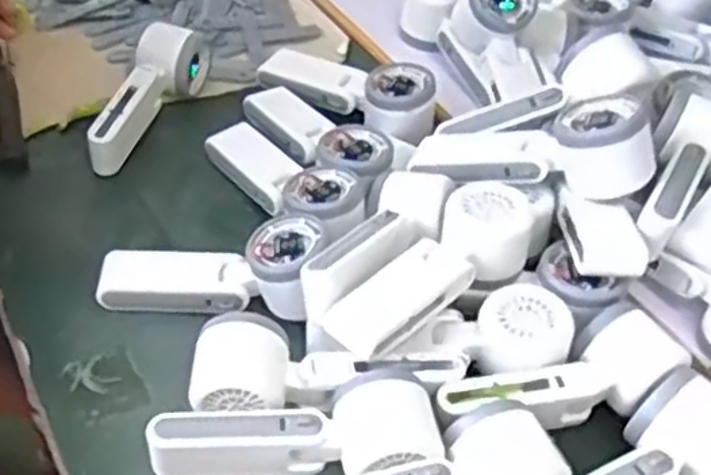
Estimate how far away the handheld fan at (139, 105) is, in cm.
72.1
